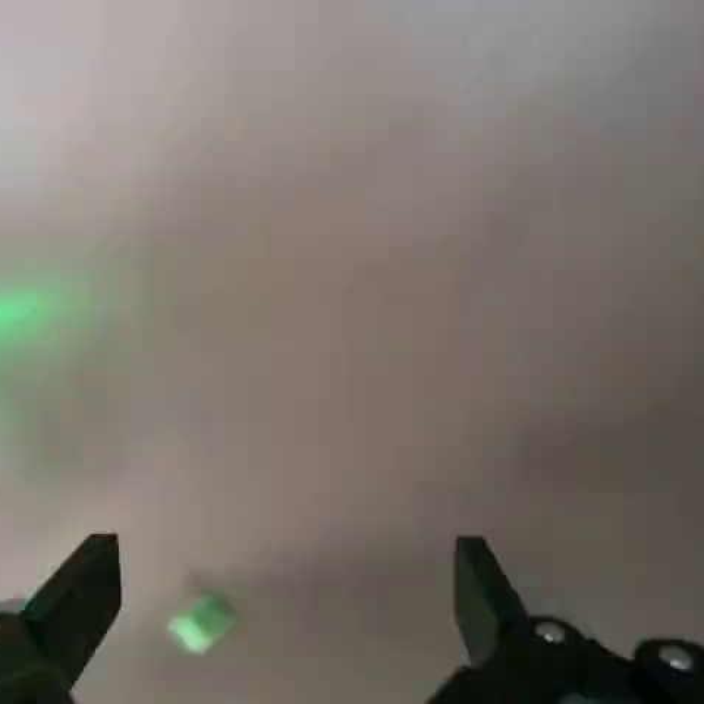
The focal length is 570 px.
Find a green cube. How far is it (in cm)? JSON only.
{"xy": [203, 624], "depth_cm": 32.7}
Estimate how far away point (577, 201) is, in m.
0.161
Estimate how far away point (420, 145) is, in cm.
18.1
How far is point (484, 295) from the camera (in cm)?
18.5
